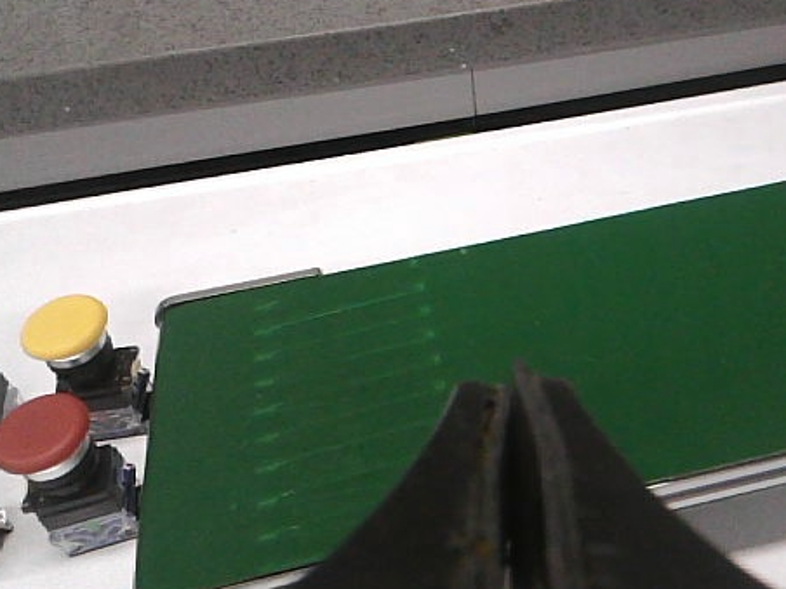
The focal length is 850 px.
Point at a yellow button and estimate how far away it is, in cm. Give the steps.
Pixel: (65, 327)
Edges: (23, 328), (105, 328)
Size in the image = 105 - 23 = 82 px
Actual size ≈ 3.8 cm
Depth = focal length · actual size / size in the image = 850 · 3.8 / 82 = 39.4 cm
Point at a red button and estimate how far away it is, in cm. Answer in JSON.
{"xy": [39, 436], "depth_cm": 35.1}
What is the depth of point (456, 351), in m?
0.38
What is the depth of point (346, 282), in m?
0.41
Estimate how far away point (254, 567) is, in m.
0.31
